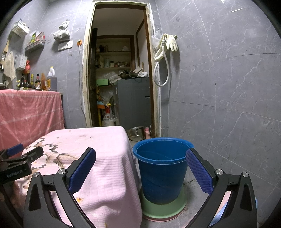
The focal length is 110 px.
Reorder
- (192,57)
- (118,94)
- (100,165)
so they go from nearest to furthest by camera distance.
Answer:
(100,165), (192,57), (118,94)

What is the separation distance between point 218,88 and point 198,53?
0.293 metres

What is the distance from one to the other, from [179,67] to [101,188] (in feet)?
3.235

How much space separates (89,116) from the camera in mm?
965

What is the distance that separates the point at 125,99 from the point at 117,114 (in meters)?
0.303

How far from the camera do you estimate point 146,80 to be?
1.432m

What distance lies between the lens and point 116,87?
55.87 inches

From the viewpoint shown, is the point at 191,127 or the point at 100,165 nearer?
the point at 100,165

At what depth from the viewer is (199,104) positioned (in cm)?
68.5

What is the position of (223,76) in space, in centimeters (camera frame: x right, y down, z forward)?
(48.1, -23.1, 44.4)

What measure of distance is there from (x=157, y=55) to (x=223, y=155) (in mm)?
980

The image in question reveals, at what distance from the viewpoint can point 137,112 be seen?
1.448 meters

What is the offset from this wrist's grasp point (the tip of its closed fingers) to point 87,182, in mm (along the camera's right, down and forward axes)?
(-119, 113, 62)

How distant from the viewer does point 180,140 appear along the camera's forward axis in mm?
517

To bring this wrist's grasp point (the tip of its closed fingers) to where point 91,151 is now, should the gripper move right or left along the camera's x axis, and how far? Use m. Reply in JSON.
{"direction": "left", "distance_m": 0.049}

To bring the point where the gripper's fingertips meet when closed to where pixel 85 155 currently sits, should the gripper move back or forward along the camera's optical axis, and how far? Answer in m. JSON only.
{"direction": "back", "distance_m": 0.041}

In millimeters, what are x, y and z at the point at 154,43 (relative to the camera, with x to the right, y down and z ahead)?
(158, -743, 906)

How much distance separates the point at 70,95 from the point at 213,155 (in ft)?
4.148

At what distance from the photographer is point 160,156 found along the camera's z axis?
568mm

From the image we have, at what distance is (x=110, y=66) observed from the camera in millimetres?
2061

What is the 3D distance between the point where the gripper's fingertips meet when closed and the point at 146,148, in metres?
0.432

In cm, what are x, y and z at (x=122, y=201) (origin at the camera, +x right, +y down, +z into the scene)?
(-4.1, 20.2, 19.6)

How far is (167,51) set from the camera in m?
0.942

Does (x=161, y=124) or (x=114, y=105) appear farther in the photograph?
(x=114, y=105)

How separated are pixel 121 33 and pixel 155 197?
2.729 metres

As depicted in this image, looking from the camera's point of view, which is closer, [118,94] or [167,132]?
[167,132]

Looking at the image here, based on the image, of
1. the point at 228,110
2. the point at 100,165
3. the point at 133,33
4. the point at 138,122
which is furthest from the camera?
the point at 133,33
